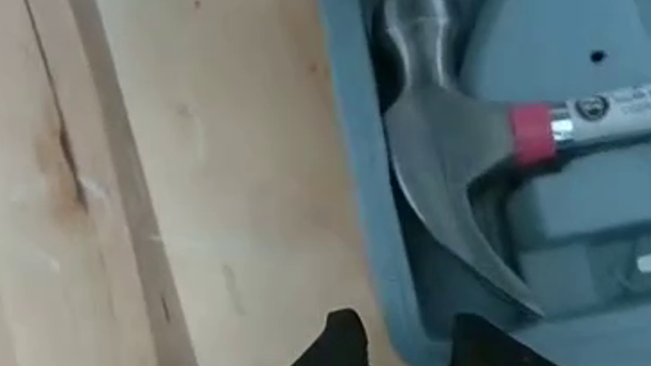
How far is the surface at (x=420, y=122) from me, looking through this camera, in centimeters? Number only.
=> 11.9
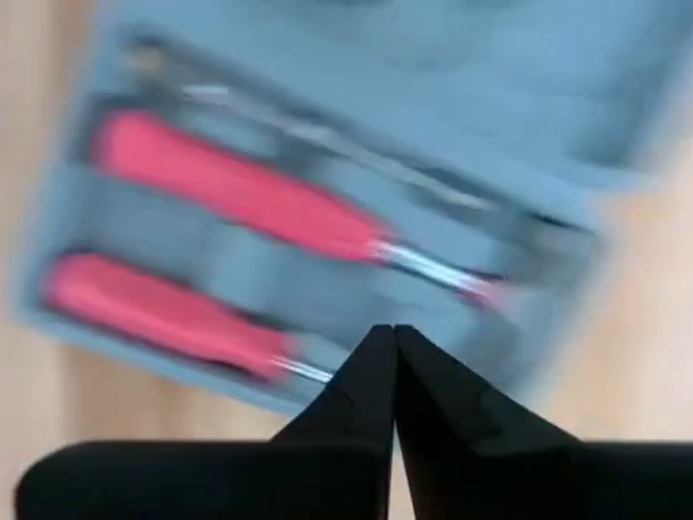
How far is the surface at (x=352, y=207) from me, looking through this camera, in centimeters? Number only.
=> 18.4
